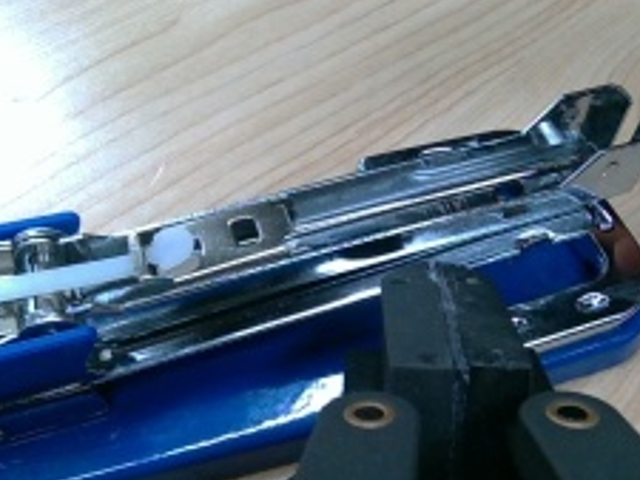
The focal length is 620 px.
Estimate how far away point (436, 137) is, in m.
0.163
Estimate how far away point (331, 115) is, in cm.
16.6
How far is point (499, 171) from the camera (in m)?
0.114
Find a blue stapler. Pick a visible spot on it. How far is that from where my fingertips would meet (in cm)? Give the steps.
Where the fingertips would meet: pixel (425, 321), depth: about 11.2 cm
Blue stapler: pixel (120, 359), depth: about 10.0 cm
Forward = object depth - fingertip depth = 10.0 - 11.2 = -1.2 cm
Right of the fingertips: about -5.0 cm
Down from the fingertips: about 0.6 cm
Straight-line distance = sqrt(forward^2 + right^2 + down^2) = sqrt((-1.2)^2 + (-5.0)^2 + 0.6^2) = 5.2 cm
